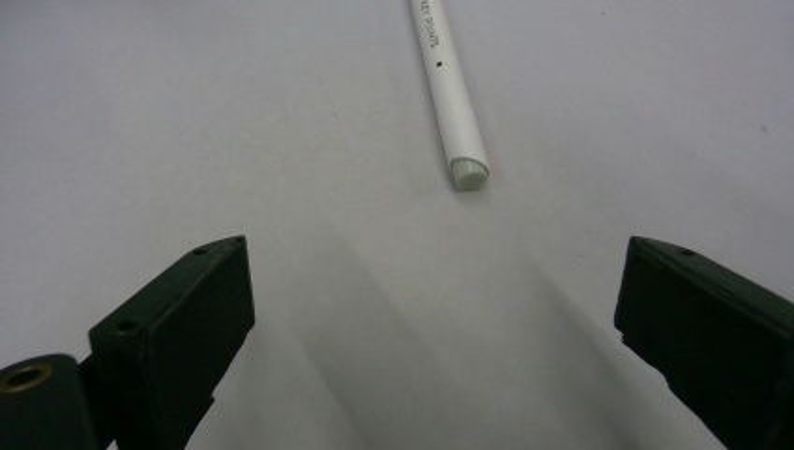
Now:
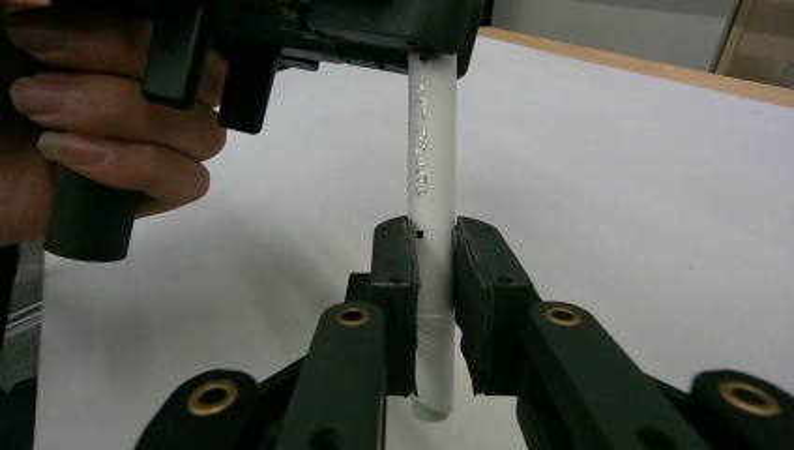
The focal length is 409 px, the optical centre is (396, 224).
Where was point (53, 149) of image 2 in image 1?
out of view
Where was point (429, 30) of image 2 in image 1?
moved
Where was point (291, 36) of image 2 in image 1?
out of view
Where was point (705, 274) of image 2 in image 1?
[782, 141]
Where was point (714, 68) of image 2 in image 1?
out of view
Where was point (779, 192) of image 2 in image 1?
out of view
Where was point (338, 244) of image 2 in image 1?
[267, 72]
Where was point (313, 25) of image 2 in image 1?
moved
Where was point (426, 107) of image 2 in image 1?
moved
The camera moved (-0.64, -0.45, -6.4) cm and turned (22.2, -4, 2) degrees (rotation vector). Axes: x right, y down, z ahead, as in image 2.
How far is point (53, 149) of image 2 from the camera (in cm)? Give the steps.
Match in image 1: out of view, so can't triangulate
Depth by eye ≈ 13.0 cm
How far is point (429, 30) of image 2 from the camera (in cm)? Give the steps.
Match in image 1: it moved, so can't triangulate
Depth by eye ≈ 9.4 cm
